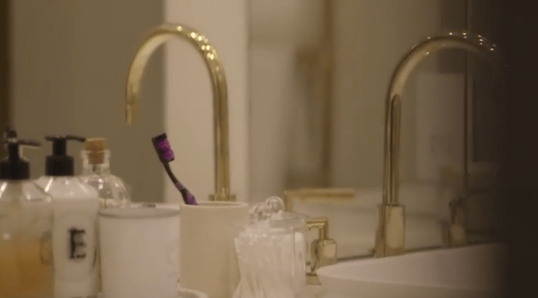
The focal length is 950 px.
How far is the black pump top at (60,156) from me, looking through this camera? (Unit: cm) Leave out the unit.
113.1

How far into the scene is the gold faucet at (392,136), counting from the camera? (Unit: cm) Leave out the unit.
128.3

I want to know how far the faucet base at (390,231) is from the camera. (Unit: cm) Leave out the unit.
128.4

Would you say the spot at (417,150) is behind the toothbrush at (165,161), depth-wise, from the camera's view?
yes

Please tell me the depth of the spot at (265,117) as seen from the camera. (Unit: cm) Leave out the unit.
145.3

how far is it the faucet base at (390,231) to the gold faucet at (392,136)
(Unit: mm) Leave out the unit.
129

